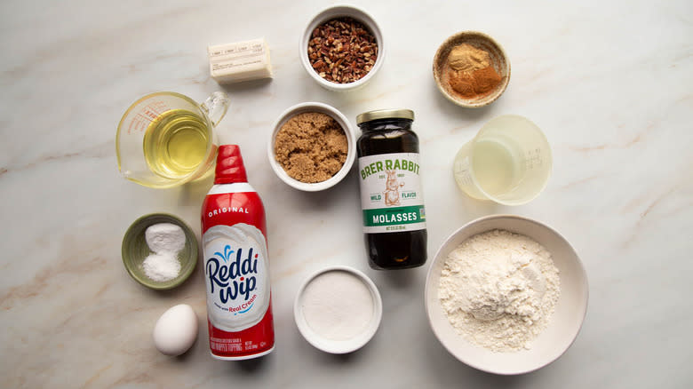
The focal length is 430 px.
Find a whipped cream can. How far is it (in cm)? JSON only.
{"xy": [235, 264], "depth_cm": 40.9}
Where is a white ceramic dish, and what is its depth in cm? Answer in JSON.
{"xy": [557, 323], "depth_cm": 41.9}
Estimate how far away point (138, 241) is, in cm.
46.6
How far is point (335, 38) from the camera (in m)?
0.449
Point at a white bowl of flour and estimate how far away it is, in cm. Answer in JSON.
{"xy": [505, 295], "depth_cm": 39.0}
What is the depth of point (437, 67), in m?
0.457
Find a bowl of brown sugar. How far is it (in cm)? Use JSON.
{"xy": [312, 146], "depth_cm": 43.4}
